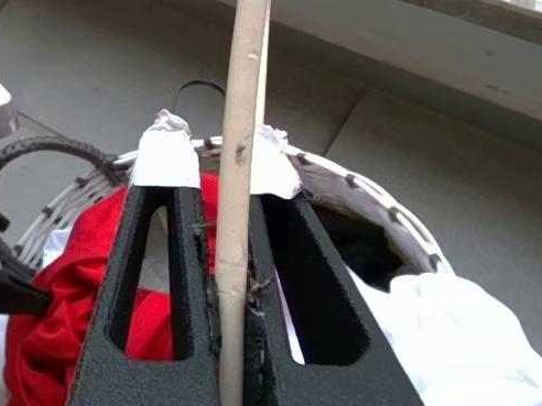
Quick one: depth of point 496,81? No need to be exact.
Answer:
About 71 cm from the camera.
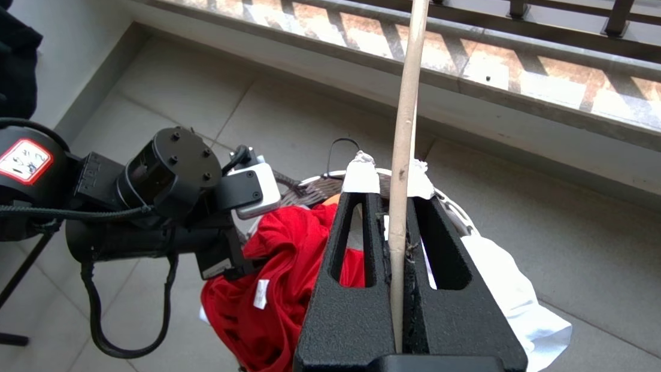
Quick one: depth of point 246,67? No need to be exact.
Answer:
About 118 cm from the camera.
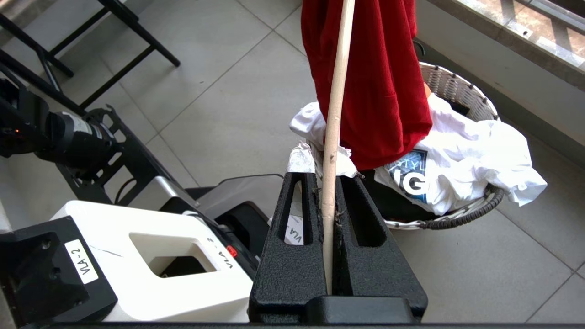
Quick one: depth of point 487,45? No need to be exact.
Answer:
About 71 cm from the camera.
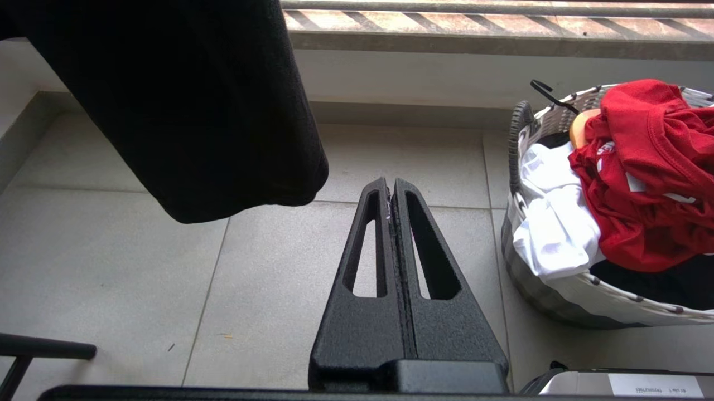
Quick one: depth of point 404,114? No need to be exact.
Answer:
About 90 cm from the camera.
